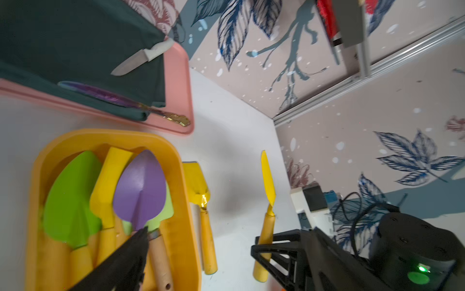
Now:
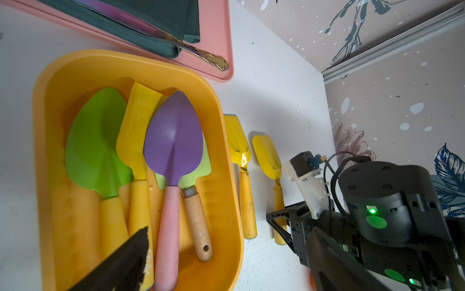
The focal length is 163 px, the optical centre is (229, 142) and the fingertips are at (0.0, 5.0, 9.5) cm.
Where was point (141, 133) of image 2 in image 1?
[112, 187]
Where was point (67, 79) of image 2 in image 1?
[57, 152]
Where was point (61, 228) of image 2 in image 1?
[31, 281]
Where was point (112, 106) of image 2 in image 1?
[88, 167]
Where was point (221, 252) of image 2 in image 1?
[181, 288]
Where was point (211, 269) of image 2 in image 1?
out of view
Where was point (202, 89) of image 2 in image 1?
[165, 147]
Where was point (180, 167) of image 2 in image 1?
[145, 213]
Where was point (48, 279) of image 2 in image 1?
out of view
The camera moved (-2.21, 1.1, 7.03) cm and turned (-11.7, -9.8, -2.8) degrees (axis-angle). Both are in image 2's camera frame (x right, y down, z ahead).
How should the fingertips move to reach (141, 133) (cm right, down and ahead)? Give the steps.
Same point in image 1: (112, 187)
Lens distortion: small, but non-square pixels can throw off triangulation
Depth by eye ~ 18.4 cm
Right of the camera = (x - centre x) * depth / focal length = (141 - 229) * 18.4 / 163 = -9.9 cm
Down from the camera = (y - centre y) * depth / focal length = (133 - 142) * 18.4 / 163 = -1.0 cm
From the fingertips = (right, down, depth) - fingertips = (-9.9, -1.0, 18.4) - (0.0, 5.0, 9.5) = (-9.9, -6.0, 8.9) cm
If I closed now, would that point be between the fingertips? no
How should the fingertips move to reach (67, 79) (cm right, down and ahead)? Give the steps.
Same point in image 1: (57, 152)
Lens distortion: small
With the camera's turn undone = (57, 152) rotated by (11.7, 9.8, 2.8) degrees = (106, 113)
Shift in x = 106 - 67 = 39 px
Pixels from centre = 106 - 229 = -123 px
Depth = (focal length * move right - pixels from centre * move ahead) / shift = (163 * (-2.21) - (-123) * 7.03) / 39 = (-360.23 - (-864.69)) / 39 = 504.46 / 39 = 12.9 cm
Right of the camera ~ -12.9 cm
Down from the camera ~ -4.7 cm
From the fingertips = (right, down, depth) - fingertips = (-12.9, -4.7, 12.9) - (0.0, 5.0, 9.5) = (-12.9, -9.7, 3.4) cm
If I closed now, would that point be between the fingertips? no
